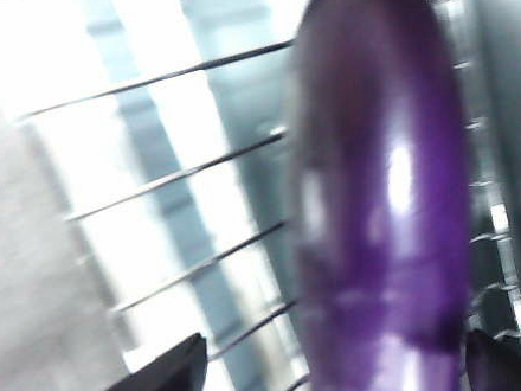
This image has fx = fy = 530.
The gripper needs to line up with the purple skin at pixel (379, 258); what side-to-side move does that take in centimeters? Roughly 0.8 cm to the right.
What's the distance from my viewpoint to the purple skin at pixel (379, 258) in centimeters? Estimated at 10.9 cm.
